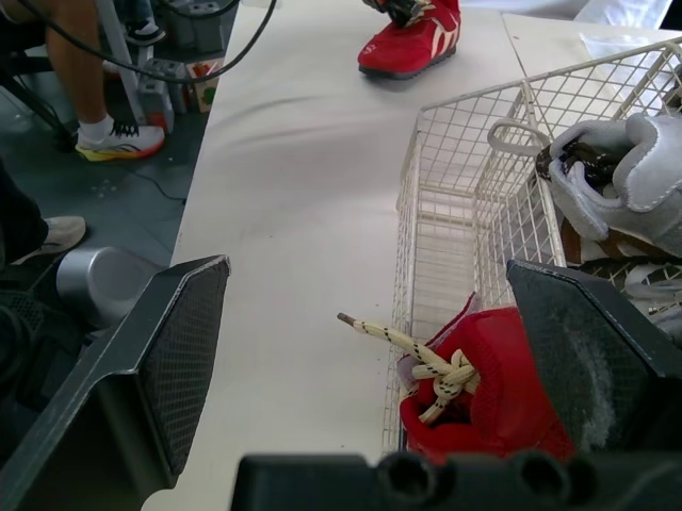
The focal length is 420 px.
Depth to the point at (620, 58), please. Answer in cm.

Estimated at 24.9 cm.

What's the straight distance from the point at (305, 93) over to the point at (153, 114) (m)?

It comes to 0.997 m.

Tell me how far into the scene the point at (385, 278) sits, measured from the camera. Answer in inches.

13.0 in from the camera.

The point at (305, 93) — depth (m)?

0.465 m.

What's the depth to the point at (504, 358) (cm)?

It's roughly 12.2 cm from the lens.

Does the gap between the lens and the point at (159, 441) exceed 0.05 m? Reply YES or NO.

YES

